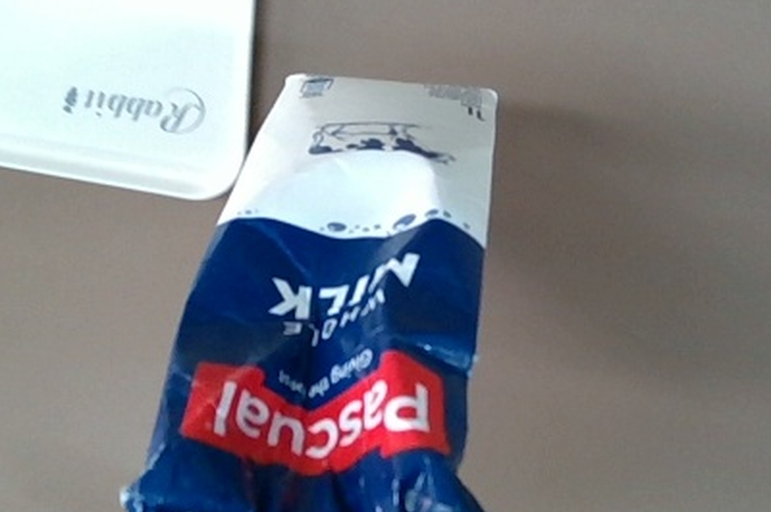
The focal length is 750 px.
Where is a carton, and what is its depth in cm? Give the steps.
Pixel: (340, 391)
Edges: (164, 394), (467, 399)
Span in pixels = √((467 − 164)² + (399 − 394)²) = 303 px
True span ≈ 5.3 cm
Distance = focal length × true span / span in pixels = 750 × 5.3 / 303 = 13.1 cm
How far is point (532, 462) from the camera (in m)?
0.509
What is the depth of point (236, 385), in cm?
13.3
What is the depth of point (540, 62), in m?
0.393
